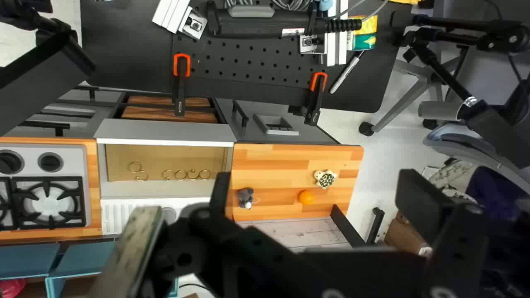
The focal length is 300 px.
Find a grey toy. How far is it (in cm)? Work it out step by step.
Location: (244, 198)
Edges: (245, 188), (245, 208)
Size in pixels = 208 - 188 = 20 px
Physical size ≈ 5.9 cm
Depth = focal length * physical size / size in pixels = 300 * 5.9 / 20 = 88.5 cm
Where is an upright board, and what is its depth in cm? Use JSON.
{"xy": [290, 232], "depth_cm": 93.1}
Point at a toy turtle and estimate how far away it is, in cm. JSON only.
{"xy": [325, 178], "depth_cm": 91.7}
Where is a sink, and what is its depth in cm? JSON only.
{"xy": [148, 190], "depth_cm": 85.6}
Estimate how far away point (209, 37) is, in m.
0.547
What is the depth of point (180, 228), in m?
0.113
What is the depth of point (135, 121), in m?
0.893
